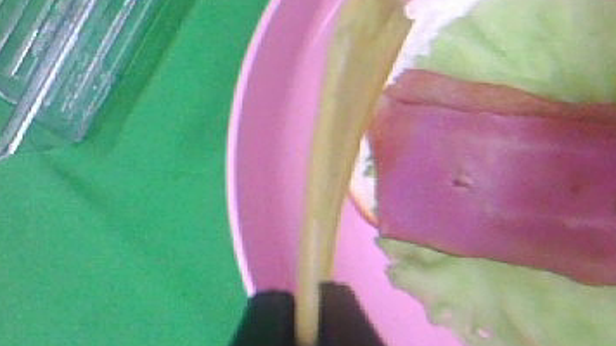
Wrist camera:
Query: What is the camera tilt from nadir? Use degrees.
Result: 20
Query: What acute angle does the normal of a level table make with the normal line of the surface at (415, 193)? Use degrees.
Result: 5
